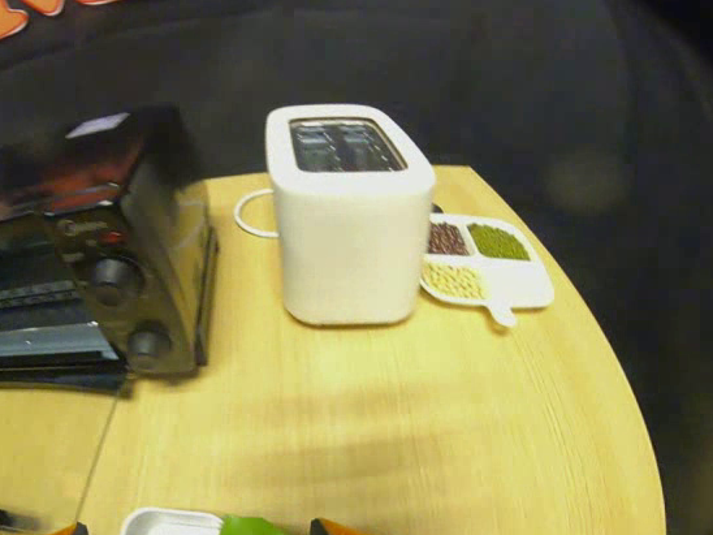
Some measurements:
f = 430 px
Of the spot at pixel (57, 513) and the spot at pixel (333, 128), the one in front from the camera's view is the spot at pixel (57, 513).
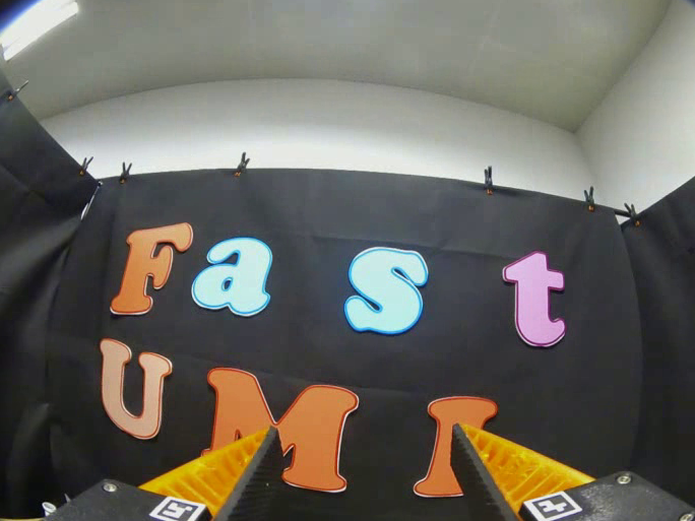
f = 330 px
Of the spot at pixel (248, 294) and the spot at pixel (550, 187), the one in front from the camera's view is the spot at pixel (248, 294).
